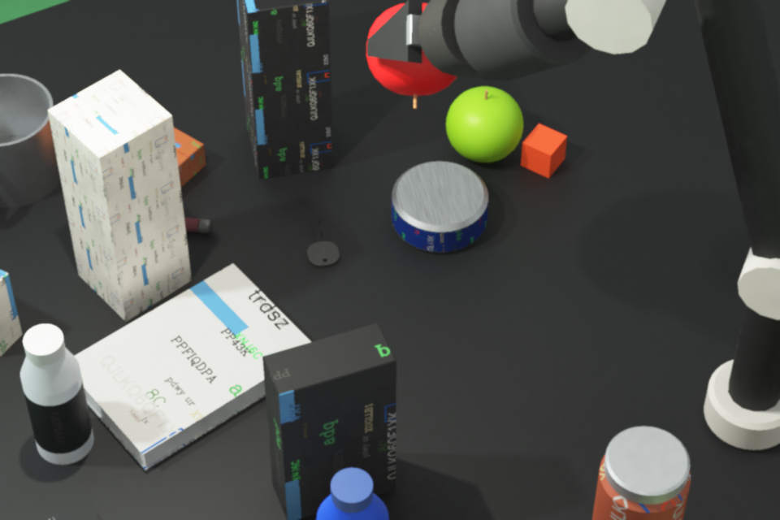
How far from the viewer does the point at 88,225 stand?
1574 millimetres

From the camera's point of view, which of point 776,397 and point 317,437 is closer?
point 317,437

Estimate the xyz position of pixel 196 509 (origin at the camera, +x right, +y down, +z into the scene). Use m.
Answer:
(-0.152, 0.197, 1.503)

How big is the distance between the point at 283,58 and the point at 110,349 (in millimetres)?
288

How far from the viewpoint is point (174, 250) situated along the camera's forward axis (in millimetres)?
1614

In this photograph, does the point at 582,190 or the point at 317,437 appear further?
the point at 582,190

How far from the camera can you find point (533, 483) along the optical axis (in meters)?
1.519

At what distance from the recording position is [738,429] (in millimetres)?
1521

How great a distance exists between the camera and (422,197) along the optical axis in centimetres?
167.5

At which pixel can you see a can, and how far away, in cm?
(439, 206), 166.8 cm

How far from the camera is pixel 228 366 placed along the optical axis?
61.76 inches

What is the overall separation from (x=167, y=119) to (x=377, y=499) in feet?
1.155

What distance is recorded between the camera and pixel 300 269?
1666 millimetres

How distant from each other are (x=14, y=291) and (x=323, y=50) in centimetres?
33.8

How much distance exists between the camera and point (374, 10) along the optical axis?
6.192 ft

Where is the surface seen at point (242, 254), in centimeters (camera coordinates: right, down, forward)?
(-12.9, -0.5, 167.8)

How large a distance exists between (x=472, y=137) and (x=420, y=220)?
10.3 centimetres

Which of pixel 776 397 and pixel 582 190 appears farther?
pixel 582 190

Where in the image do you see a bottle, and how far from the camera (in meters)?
[55,396], 1.464 meters
